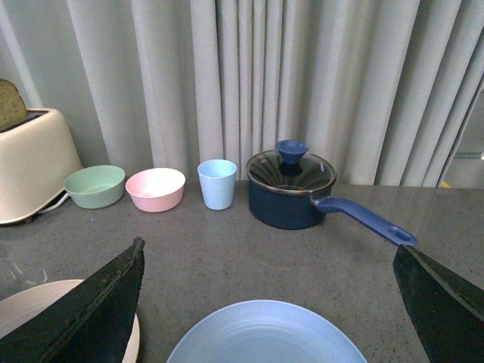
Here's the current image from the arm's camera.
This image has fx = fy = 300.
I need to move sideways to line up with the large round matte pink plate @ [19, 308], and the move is 28.7 cm to the left.
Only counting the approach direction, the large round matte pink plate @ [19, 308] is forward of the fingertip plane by 16.9 cm.
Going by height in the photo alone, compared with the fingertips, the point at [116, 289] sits lower.
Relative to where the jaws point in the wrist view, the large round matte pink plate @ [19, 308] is 25.0 cm down.
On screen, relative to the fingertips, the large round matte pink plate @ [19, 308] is lower.
